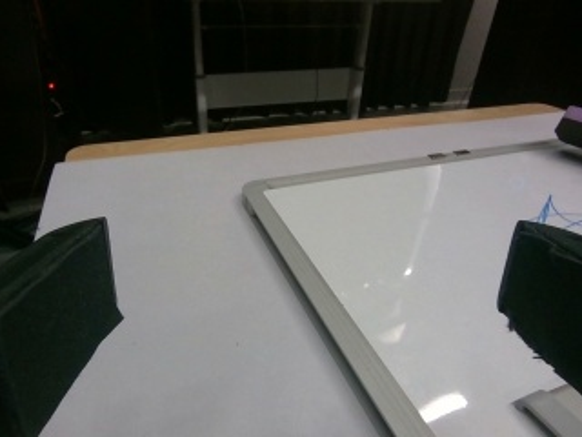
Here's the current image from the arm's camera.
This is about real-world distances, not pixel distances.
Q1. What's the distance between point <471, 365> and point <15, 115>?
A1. about 1.525 metres

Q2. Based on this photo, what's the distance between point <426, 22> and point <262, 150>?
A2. about 2.226 metres

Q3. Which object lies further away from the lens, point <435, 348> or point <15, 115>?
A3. point <15, 115>

